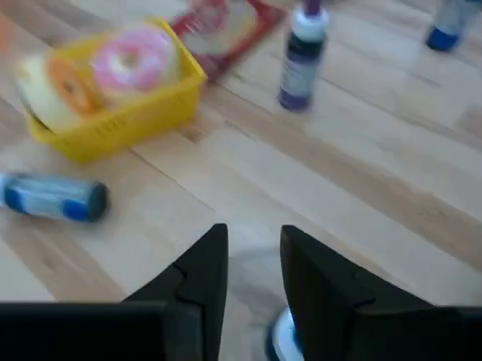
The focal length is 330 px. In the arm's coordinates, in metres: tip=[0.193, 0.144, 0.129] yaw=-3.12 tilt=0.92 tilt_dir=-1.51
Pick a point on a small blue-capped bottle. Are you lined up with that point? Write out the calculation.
Small blue-capped bottle: pixel (279, 340)
Going straight down, the gripper lands at: (251, 316)
Offset right in the picture ≈ 0.019 m
Offset up in the picture ≈ -0.018 m
Picture right, in the arm's axes = (cos(yaw), sin(yaw)) = (cos(-3.12), sin(-3.12)) = (-1.000, -0.022)
Picture up, in the arm's axes = (-sin(yaw), cos(yaw)) = (0.022, -1.000)
Move = offset right × picture right + offset up × picture up = 0.019 × (-1.000, -0.022) + (-0.018) × (0.022, -1.000) = (-0.019, 0.018) m
New position = tip + move = (0.193, 0.144) + (-0.019, 0.018) = (0.174, 0.162) m
Distance to move = √((-0.019)² + 0.018²) = 0.026 m
Lined up (within 0.02 m)? 0.026 ≥ 0.02, so no
